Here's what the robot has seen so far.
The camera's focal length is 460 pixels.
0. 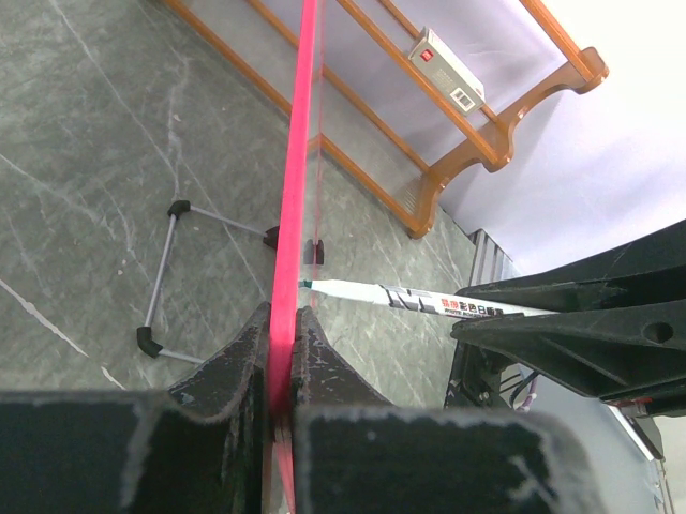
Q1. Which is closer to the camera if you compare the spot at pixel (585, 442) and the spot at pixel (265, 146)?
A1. The spot at pixel (265, 146) is closest.

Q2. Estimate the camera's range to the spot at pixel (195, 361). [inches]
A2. 14.4 in, roughly.

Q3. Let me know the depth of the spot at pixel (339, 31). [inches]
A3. That's 27.5 in.

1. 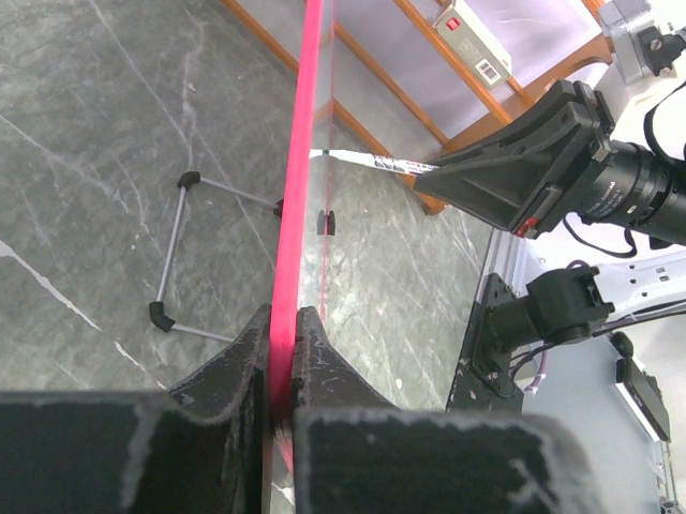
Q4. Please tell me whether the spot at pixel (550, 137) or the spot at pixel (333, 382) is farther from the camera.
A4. I think the spot at pixel (550, 137).

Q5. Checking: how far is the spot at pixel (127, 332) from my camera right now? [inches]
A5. Maybe 13.0 in.

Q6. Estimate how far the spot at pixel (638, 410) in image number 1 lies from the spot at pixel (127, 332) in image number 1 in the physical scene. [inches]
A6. It's about 37.1 in.

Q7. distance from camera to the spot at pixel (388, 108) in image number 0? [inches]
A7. The depth is 29.6 in.

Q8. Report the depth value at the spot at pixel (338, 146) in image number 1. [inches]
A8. I'd estimate 23.9 in.

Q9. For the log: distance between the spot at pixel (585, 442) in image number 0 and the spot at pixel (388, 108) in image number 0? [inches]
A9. I'd say 24.3 in.

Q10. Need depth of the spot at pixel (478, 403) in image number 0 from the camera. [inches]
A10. Approximately 23.7 in.

